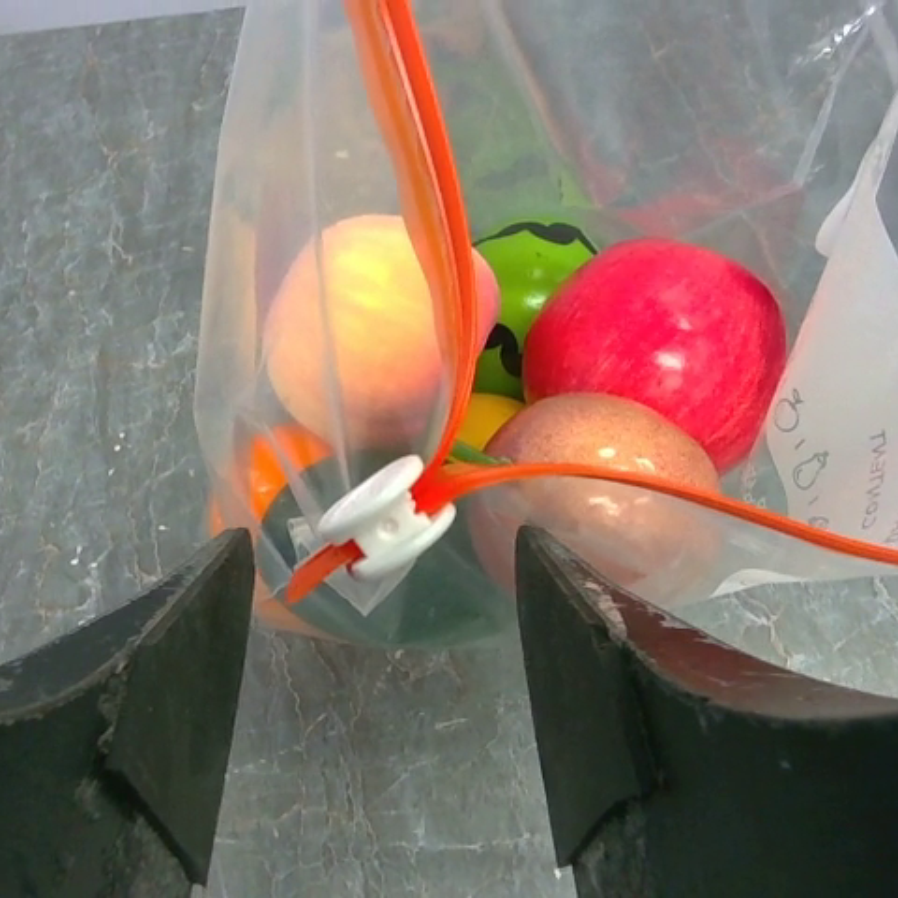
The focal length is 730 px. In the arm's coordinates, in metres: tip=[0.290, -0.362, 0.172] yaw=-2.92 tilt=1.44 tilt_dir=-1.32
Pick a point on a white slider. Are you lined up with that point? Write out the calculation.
White slider: pixel (375, 515)
Spot straight below the gripper: (381, 542)
Gap right in the image ≈ 0.002 m
Gap up in the image ≈ -0.003 m
Image right, in the arm's axes = (cos(yaw), sin(yaw)) = (cos(-2.92), sin(-2.92)) = (-0.976, -0.220)
Image up, in the arm's axes = (-sin(yaw), cos(yaw)) = (0.220, -0.976)
Move = gap right × image right + gap up × image up = 0.002 × (-0.976, -0.220) + (-0.003) × (0.220, -0.976) = (-0.003, 0.002) m
Goal = tip + move = (0.290, -0.362) + (-0.003, 0.002) = (0.287, -0.360) m
Length of the move = √((-0.003)² + 0.002²) = 0.004 m
Lined up (within 0.02 m)? 0.004 < 0.02, so yes
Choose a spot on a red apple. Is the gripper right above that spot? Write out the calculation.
Red apple: pixel (666, 326)
Spot straight below the gripper: (381, 542)
Gap right in the image ≈ 0.075 m
Gap up in the image ≈ 0.074 m
Image right, in the arm's axes = (cos(yaw), sin(yaw)) = (cos(-2.92), sin(-2.92)) = (-0.976, -0.220)
Image up, in the arm's axes = (-sin(yaw), cos(yaw)) = (0.220, -0.976)
Move = gap right × image right + gap up × image up = 0.075 × (-0.976, -0.220) + 0.074 × (0.220, -0.976) = (-0.057, -0.089) m
Goal = tip + move = (0.290, -0.362) + (-0.057, -0.089) = (0.233, -0.451) m
Length of the move = √((-0.057)² + (-0.089)²) = 0.106 m
Lined up (within 0.02 m)? 0.106 ≥ 0.02, so no
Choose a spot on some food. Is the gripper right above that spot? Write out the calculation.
Food: pixel (534, 257)
Spot straight below the gripper: (381, 542)
Gap right in the image ≈ 0.044 m
Gap up in the image ≈ 0.141 m
Image right, in the arm's axes = (cos(yaw), sin(yaw)) = (cos(-2.92), sin(-2.92)) = (-0.976, -0.220)
Image up, in the arm's axes = (-sin(yaw), cos(yaw)) = (0.220, -0.976)
Move = gap right × image right + gap up × image up = 0.044 × (-0.976, -0.220) + 0.141 × (0.220, -0.976) = (-0.012, -0.147) m
Goal = tip + move = (0.290, -0.362) + (-0.012, -0.147) = (0.278, -0.509) m
Length of the move = √((-0.012)² + (-0.147)²) = 0.147 m
Lined up (within 0.02 m)? 0.147 ≥ 0.02, so no
